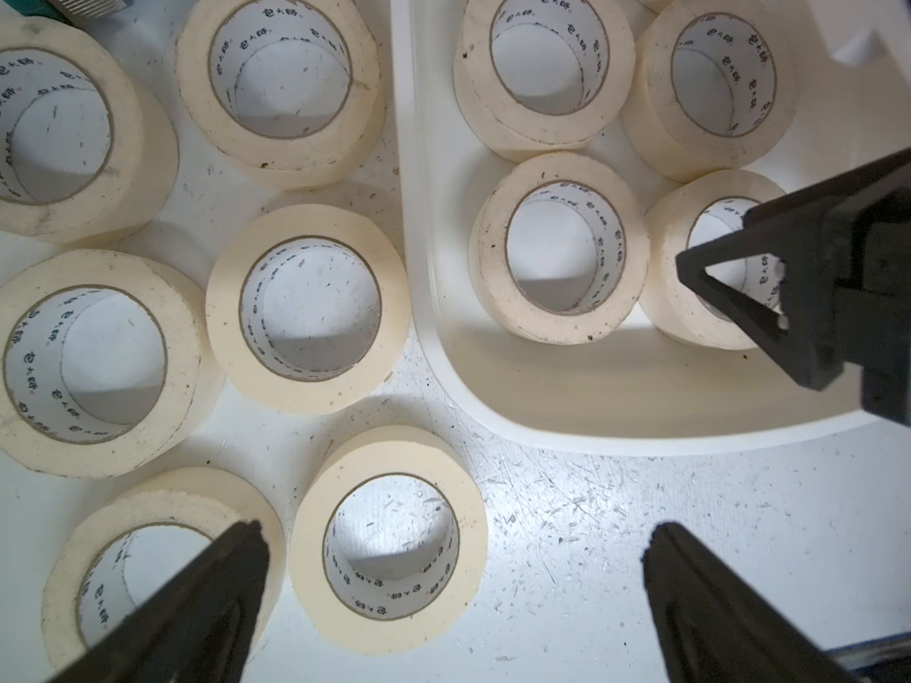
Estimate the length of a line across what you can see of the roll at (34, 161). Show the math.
True size ≈ 11.0 cm
Opposite edges: (11, 233), (79, 30)
Size in the image = √((79 − 11)² + (233 − 30)²) = 214 px
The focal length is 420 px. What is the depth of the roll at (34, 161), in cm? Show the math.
Distance = focal length × true size / size in the image = 420 × 11.0 / 214 = 21.6 cm
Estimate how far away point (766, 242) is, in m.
0.174
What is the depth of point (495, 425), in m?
0.202
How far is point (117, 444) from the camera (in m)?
0.228
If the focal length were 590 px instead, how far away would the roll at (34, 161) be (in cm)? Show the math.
Distance = focal length × true size / size in the image = 590 × 11.0 / 214 = 30.3 cm
